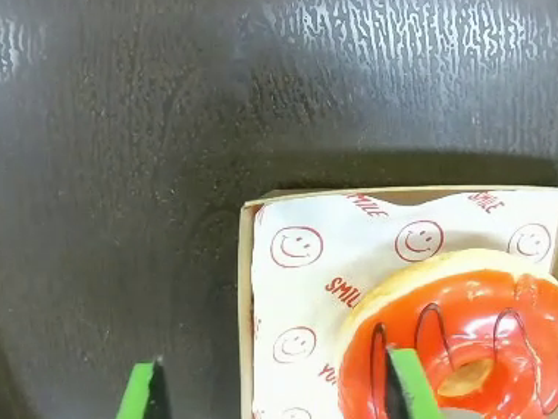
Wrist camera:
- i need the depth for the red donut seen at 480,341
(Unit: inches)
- 6.6 inches
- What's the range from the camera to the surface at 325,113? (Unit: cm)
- 17.9 centimetres
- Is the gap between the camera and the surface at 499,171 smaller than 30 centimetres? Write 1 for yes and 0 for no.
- 1
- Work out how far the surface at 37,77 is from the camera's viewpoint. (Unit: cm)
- 17.2 centimetres
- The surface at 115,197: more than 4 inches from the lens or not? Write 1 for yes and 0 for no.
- 1
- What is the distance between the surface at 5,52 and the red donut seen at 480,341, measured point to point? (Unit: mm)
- 194 millimetres
